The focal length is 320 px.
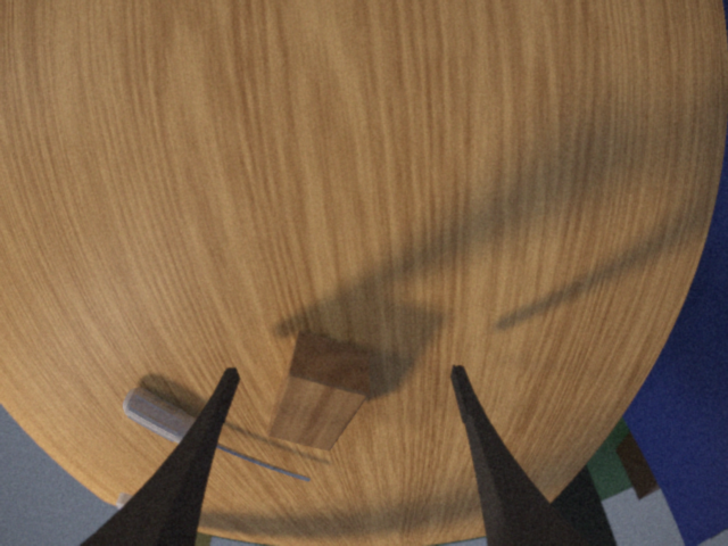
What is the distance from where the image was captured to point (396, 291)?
0.111 meters

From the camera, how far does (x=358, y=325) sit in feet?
0.389

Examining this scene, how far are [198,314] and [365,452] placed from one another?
0.390ft

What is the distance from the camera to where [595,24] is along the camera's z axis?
6.2 cm

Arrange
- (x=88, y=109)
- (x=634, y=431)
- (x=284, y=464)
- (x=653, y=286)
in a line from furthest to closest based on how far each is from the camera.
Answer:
1. (x=634, y=431)
2. (x=284, y=464)
3. (x=653, y=286)
4. (x=88, y=109)

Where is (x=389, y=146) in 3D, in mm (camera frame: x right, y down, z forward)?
(7, -36, 87)

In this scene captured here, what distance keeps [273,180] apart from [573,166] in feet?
0.316

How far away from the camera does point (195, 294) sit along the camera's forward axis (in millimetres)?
112

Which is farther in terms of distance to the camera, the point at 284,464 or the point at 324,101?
the point at 284,464

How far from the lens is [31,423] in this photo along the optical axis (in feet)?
0.686

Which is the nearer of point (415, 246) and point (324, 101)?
point (324, 101)

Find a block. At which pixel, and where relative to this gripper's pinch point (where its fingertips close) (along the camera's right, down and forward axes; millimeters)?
[319,391], offset (-7, 3, -10)

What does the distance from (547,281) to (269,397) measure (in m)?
0.131

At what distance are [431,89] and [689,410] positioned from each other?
0.518 m

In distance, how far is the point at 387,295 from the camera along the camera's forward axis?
112 millimetres

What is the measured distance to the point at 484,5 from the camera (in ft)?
0.212

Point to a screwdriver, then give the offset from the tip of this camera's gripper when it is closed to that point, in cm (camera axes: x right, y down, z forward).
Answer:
(178, 424), offset (-8.9, 4.2, 2.4)

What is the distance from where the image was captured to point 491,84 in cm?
7.7

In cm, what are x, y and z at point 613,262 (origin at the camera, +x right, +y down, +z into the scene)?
(10.2, -0.4, 10.5)
